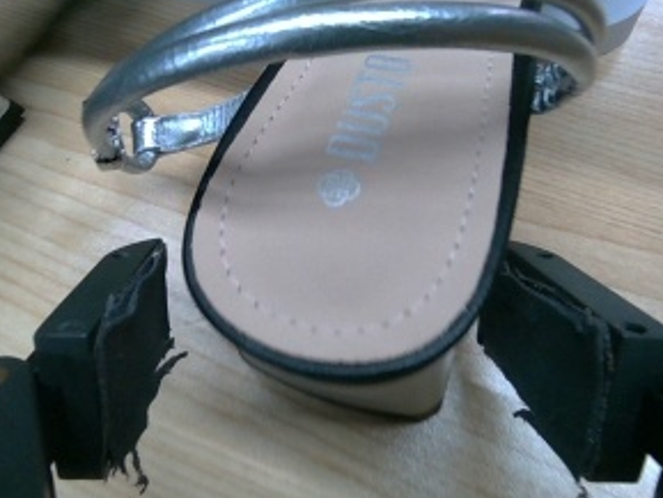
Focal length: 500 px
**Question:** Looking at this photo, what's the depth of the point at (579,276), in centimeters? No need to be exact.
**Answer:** ~8 centimeters

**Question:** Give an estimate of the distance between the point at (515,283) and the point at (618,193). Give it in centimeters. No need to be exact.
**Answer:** ~7 centimeters

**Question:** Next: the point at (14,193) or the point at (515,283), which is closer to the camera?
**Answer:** the point at (515,283)

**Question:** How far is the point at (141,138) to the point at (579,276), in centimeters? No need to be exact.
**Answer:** ~10 centimeters

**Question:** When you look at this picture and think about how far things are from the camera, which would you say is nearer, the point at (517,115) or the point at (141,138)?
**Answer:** the point at (517,115)

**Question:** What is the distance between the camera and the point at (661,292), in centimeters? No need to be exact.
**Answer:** ~13 centimeters

